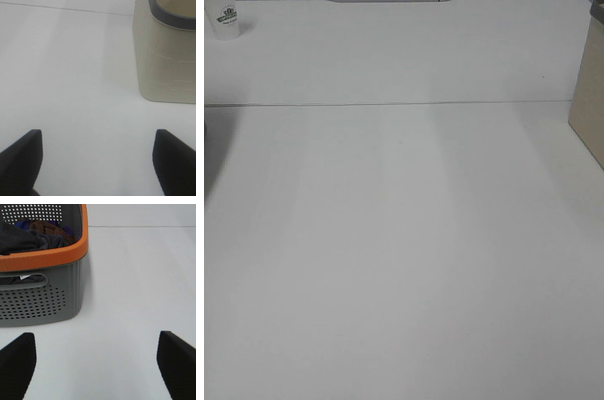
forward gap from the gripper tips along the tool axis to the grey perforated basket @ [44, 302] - 10 inches
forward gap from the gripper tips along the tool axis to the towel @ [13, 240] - 13 inches
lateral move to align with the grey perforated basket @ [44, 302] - 4 inches left
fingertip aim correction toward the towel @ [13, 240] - 6 inches left, 1 inch up
